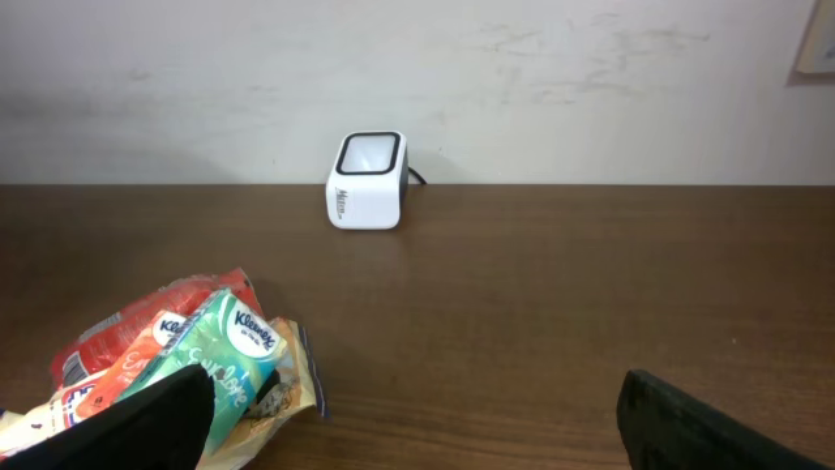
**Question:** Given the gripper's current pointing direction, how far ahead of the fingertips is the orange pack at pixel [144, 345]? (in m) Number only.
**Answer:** 0.129

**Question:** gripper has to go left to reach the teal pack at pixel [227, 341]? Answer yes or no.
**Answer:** Yes.

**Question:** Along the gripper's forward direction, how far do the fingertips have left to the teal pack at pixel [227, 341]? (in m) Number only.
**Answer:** 0.116

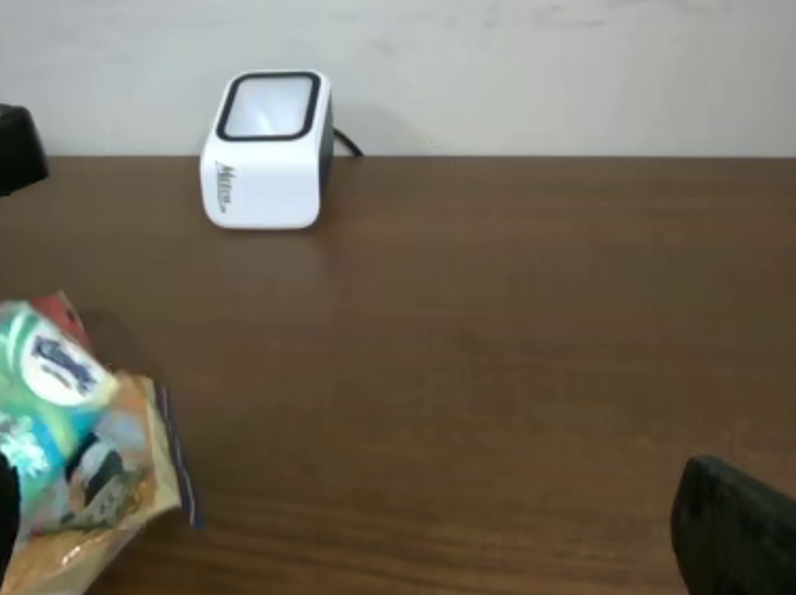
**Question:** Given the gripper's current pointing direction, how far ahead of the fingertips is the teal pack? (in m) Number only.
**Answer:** 0.125

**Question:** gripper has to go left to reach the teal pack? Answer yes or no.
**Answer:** Yes.

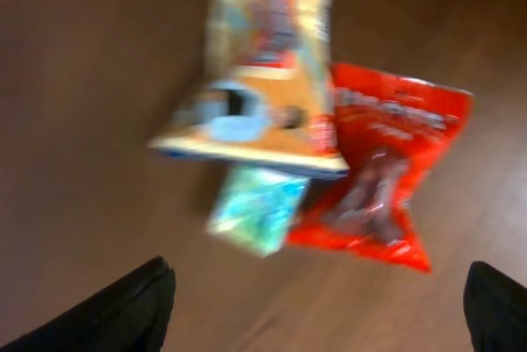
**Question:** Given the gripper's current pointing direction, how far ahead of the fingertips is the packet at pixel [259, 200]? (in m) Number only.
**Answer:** 0.174

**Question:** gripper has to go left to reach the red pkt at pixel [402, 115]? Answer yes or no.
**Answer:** No.

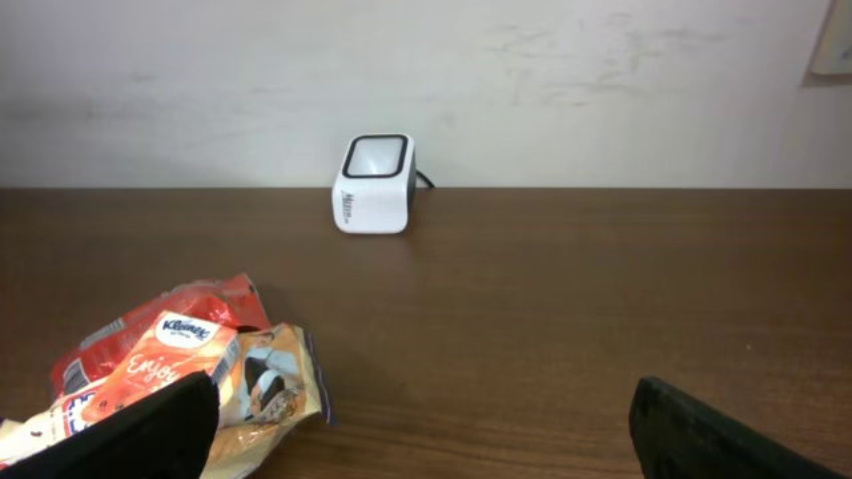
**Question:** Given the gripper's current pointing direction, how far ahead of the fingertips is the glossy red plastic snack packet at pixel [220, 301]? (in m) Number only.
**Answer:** 0.213

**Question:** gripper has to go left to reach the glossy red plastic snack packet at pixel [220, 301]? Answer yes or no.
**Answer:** Yes.

